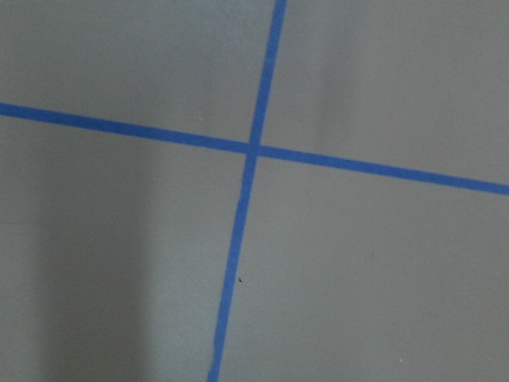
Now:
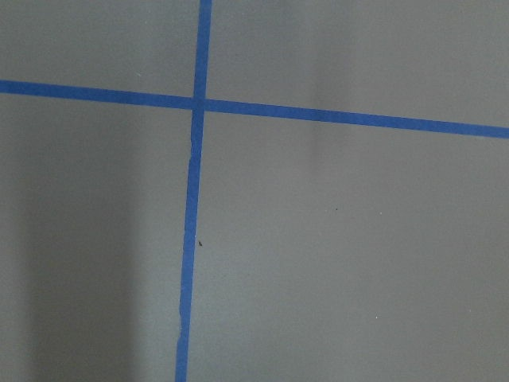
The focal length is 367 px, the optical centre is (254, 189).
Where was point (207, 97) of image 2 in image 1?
[261, 143]
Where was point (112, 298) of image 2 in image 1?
[152, 325]
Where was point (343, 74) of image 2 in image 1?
[389, 133]
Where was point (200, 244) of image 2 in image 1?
[240, 281]
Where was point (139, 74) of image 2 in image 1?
[201, 117]
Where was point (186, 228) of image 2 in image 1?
[228, 265]
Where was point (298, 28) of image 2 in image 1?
[352, 87]
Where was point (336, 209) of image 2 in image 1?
[370, 259]
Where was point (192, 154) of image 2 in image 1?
[241, 196]
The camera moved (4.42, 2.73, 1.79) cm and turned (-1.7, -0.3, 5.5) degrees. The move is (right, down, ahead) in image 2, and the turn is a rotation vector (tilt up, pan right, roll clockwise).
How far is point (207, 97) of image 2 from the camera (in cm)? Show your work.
Same point in image 1: (261, 143)
Lens distortion: small
With the camera's turn undone = (261, 143) rotated by (1.7, 0.3, -5.5) degrees = (258, 131)
Parallax in x = 258 - 207 = 51 px
Pixels from centre = 258 - 254 = 4 px
Depth = (focal length * move right - pixels from centre * move ahead) / parallax = (367 * 4.42 - 4 * 1.79) / 51 = (1622.14 - 7.16) / 51 = 1614.98 / 51 = 31.7 cm
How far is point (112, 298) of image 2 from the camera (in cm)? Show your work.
Same point in image 1: (152, 325)
Lens distortion: small
With the camera's turn undone = (152, 325) rotated by (1.7, 0.3, -5.5) degrees = (168, 321)
Parallax in x = 168 - 112 = 56 px
Pixels from centre = 168 - 254 = -86 px
Depth = (focal length * move right - pixels from centre * move ahead) / parallax = (367 * 4.42 - (-86) * 1.79) / 56 = (1622.14 - (-153.94)) / 56 = 1776.08 / 56 = 31.7 cm
